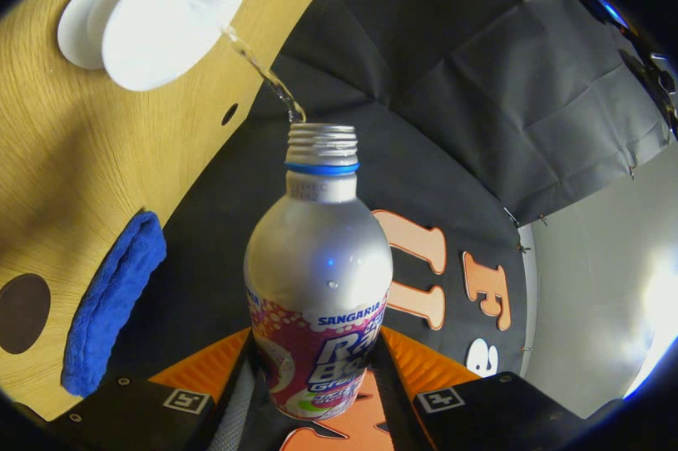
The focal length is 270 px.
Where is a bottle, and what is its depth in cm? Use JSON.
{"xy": [319, 249], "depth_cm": 7.9}
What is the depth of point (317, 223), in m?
0.082
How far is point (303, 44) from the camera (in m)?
0.631
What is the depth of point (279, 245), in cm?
8.2
